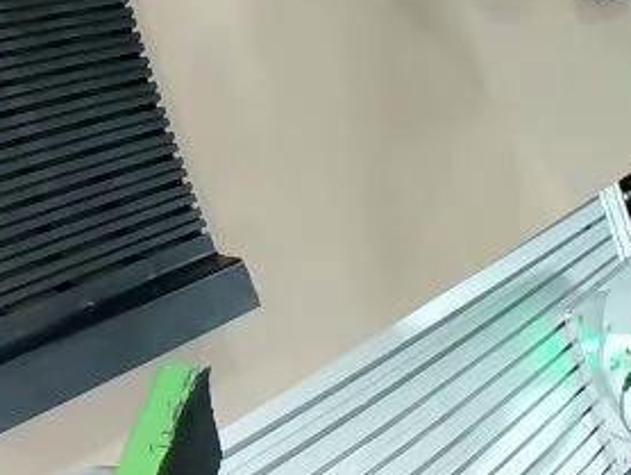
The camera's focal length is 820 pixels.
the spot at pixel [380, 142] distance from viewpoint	62.8 centimeters.
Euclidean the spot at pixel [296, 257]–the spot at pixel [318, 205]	4.4 centimeters.
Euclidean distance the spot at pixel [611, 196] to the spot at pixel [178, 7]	78.0 centimeters.
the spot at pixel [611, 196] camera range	110.8 centimeters.
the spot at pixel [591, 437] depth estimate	99.5 centimeters.
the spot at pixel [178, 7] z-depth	52.4 centimeters.
